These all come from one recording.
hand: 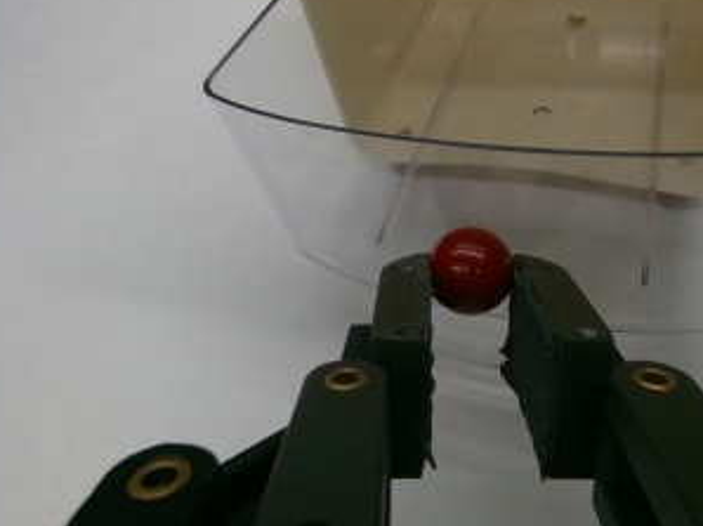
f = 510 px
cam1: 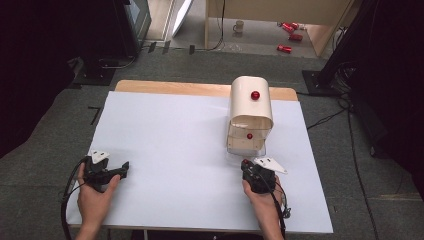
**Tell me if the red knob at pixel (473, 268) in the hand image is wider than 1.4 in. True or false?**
false

